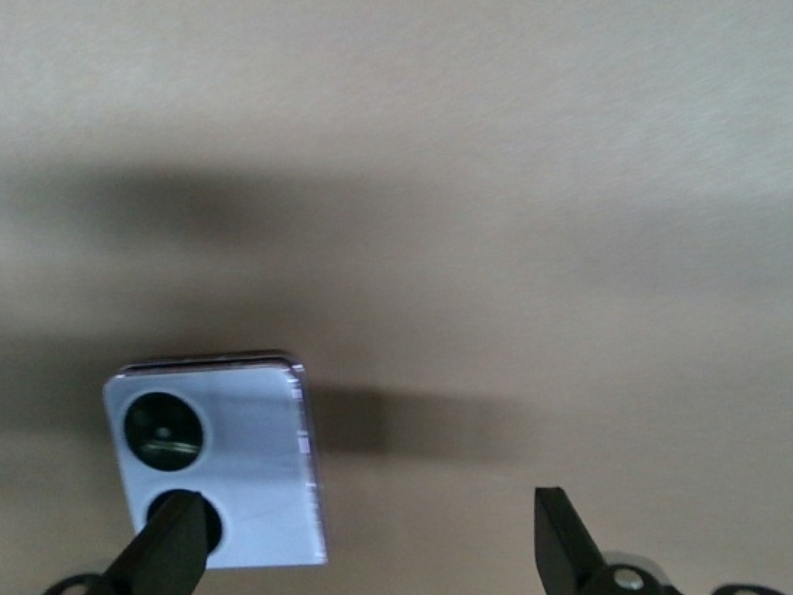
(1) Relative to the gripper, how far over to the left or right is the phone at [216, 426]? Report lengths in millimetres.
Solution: Left: 58 mm
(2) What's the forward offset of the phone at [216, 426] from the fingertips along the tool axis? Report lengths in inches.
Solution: Approximately 1.5 in
